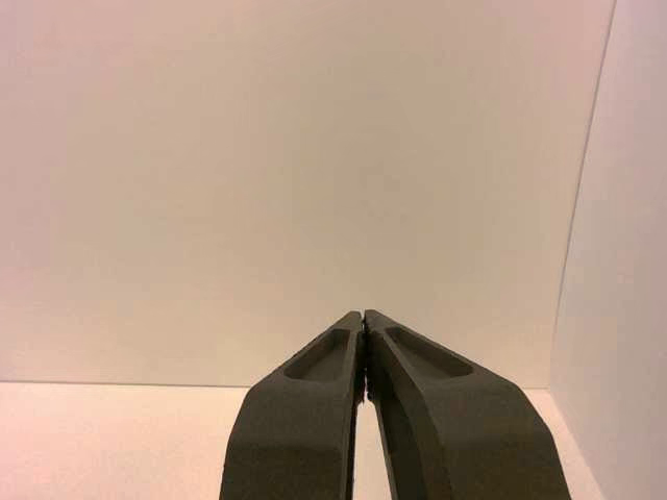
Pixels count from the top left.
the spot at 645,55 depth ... 39.6 centimetres.
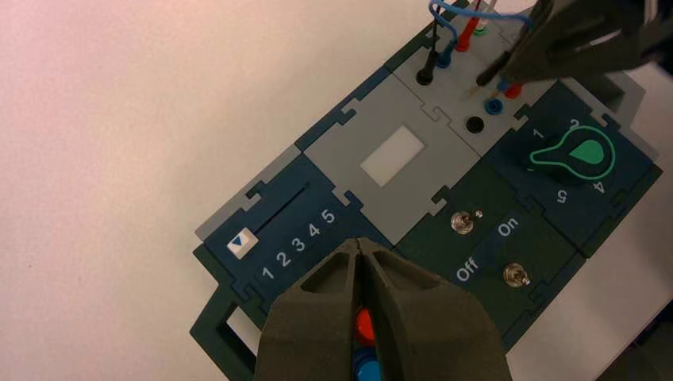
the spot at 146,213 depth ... 34.6 centimetres.
